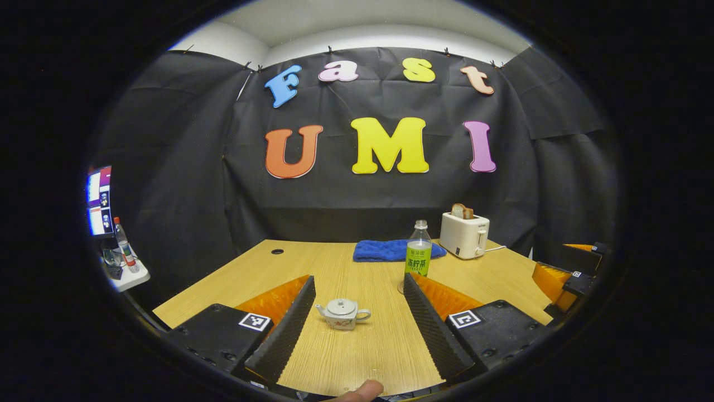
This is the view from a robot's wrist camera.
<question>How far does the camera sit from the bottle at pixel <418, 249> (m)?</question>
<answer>approx. 0.34 m</answer>
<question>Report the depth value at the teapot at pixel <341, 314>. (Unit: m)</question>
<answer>approx. 0.24 m</answer>
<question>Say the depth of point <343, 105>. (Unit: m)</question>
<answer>approx. 0.72 m</answer>
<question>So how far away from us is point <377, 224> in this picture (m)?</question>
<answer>approx. 0.74 m</answer>
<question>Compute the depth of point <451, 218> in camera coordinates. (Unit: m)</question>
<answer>approx. 0.57 m</answer>
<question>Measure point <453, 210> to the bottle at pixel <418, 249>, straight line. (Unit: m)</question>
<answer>approx. 0.37 m</answer>
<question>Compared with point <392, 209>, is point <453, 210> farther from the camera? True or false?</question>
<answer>false</answer>
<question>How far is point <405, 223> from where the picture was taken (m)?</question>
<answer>approx. 0.73 m</answer>
